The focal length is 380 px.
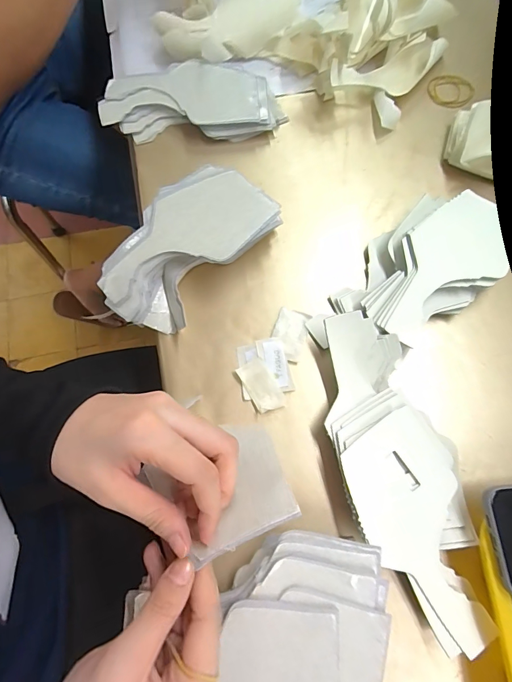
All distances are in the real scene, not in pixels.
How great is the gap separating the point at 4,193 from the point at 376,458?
71.2 cm

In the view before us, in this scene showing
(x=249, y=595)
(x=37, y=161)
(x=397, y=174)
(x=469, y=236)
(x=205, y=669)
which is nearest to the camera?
(x=205, y=669)

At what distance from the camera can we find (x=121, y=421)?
204mm

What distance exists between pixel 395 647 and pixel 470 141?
0.49 meters

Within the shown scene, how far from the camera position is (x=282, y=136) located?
0.45 meters

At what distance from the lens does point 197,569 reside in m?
0.21

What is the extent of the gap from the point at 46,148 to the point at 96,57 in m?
0.17

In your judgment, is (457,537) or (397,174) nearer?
(457,537)

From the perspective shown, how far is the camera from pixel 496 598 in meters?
0.28

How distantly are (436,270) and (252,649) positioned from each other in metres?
0.36

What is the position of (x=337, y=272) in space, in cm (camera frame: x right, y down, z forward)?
(8.7, -7.3, 40.3)

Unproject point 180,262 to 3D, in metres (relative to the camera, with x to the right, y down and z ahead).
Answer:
(-0.077, -0.080, 0.382)

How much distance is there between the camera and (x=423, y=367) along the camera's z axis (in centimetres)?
37.6

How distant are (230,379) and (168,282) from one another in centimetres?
11.8

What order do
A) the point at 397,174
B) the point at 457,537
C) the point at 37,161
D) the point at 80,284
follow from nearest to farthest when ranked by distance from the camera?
the point at 457,537 → the point at 397,174 → the point at 37,161 → the point at 80,284

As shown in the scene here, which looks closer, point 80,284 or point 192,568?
point 192,568

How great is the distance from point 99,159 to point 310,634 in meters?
0.70

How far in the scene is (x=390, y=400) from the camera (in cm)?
34.1

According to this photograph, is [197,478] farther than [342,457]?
No

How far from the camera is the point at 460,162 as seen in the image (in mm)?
413

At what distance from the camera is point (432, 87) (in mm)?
468

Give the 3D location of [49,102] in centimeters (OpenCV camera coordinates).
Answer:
(-34.2, -39.5, 62.2)

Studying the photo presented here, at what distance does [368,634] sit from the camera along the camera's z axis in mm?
272
